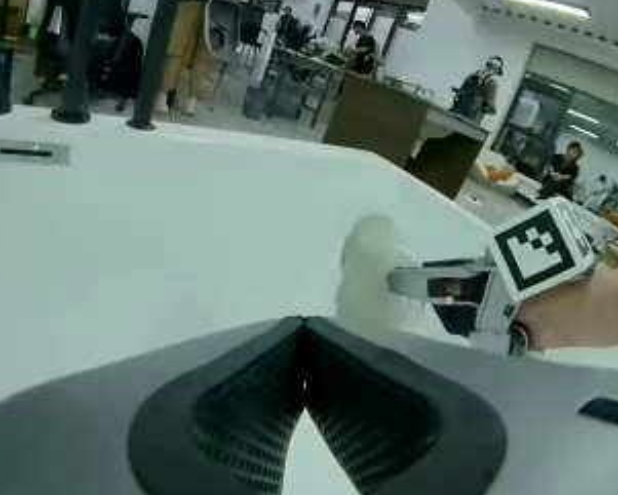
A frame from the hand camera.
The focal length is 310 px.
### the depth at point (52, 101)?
1.452 metres.

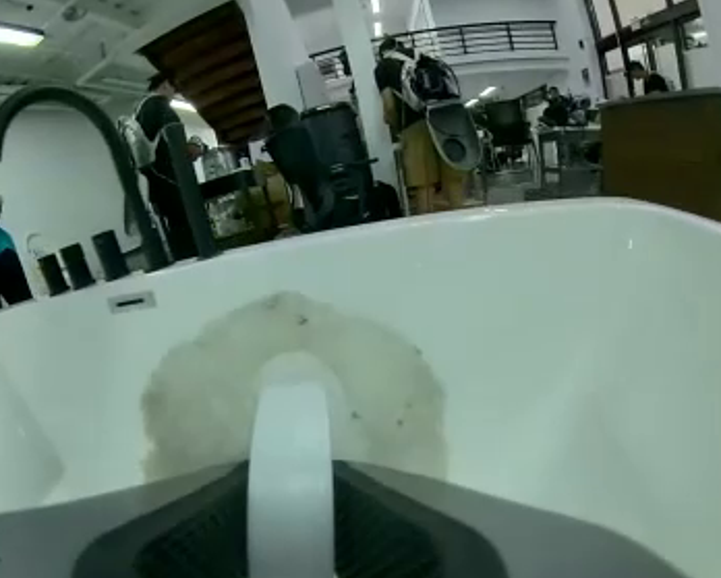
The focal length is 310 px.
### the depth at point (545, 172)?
2.493 metres.

